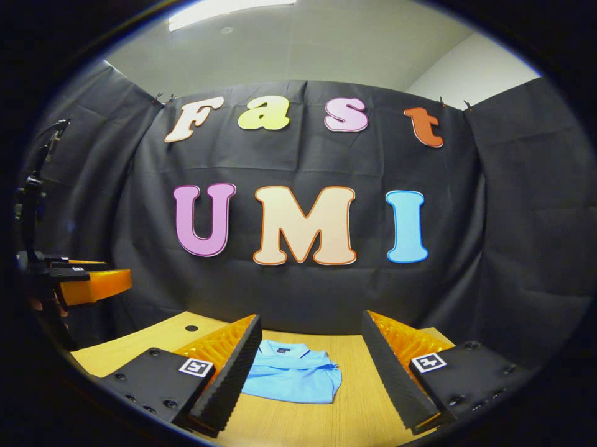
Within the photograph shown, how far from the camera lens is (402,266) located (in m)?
0.63

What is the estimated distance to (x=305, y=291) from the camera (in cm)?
66.1

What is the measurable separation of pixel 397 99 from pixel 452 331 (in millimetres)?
1378

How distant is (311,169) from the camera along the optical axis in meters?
0.73

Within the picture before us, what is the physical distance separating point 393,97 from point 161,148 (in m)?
1.23

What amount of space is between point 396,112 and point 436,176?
0.43 m

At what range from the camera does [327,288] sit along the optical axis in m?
0.65

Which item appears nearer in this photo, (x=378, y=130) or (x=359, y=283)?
(x=359, y=283)

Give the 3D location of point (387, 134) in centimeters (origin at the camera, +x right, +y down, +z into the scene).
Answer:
(38.9, -46.0, 74.6)

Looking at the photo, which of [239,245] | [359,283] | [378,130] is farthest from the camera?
[378,130]

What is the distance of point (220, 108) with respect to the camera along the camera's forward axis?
2.495 ft

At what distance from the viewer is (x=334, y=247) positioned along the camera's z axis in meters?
0.66

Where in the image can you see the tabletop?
[313, 421]

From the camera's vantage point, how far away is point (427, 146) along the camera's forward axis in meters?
0.72

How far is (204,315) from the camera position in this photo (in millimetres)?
705

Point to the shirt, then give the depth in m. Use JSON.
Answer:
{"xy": [294, 375], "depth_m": 0.394}

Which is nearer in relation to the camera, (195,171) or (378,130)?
(195,171)

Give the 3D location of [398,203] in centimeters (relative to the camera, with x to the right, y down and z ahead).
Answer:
(37.5, -8.6, 67.4)

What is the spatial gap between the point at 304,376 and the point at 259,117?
1089 mm
